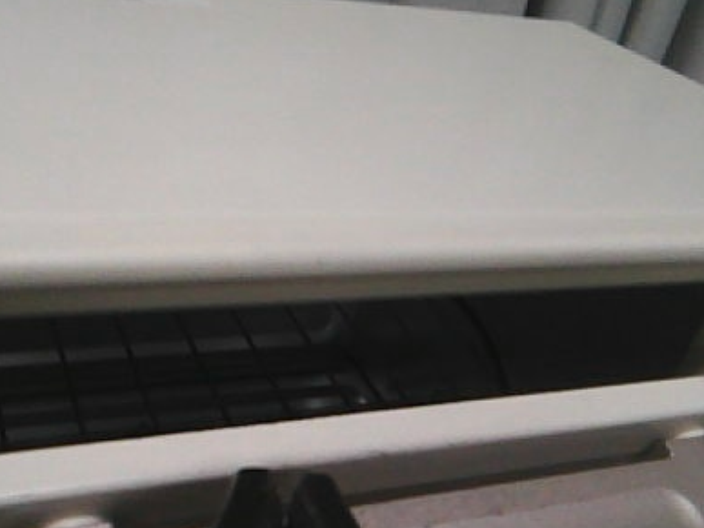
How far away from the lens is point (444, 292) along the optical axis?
240 mm

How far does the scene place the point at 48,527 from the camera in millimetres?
165

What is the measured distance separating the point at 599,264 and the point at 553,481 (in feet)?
0.226

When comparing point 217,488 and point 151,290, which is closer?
point 217,488

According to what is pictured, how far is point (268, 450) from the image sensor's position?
0.607ft

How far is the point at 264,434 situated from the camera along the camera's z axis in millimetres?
189

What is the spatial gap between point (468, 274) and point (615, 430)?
0.053m

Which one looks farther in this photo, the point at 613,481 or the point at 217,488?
the point at 613,481

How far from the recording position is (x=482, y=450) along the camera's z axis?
0.205m

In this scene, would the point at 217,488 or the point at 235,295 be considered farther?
the point at 235,295

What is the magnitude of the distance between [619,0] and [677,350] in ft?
1.062

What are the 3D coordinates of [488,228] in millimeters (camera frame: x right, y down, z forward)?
(37, -10, 247)

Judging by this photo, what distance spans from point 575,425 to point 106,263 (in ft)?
0.379

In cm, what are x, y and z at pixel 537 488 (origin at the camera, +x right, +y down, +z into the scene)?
(4.3, 5.3, 21.4)

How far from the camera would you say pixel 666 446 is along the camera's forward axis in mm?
237

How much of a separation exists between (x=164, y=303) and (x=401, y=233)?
0.065 meters

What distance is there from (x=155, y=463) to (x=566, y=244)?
0.132m

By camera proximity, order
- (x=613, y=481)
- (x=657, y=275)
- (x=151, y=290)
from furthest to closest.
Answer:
(x=657, y=275), (x=613, y=481), (x=151, y=290)

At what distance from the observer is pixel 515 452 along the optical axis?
212 mm

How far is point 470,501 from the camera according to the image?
0.672 feet

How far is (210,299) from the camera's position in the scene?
8.21 inches

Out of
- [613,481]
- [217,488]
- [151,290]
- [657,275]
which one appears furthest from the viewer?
[657,275]

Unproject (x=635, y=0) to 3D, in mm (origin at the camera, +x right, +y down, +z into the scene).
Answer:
(173, -161, 576)
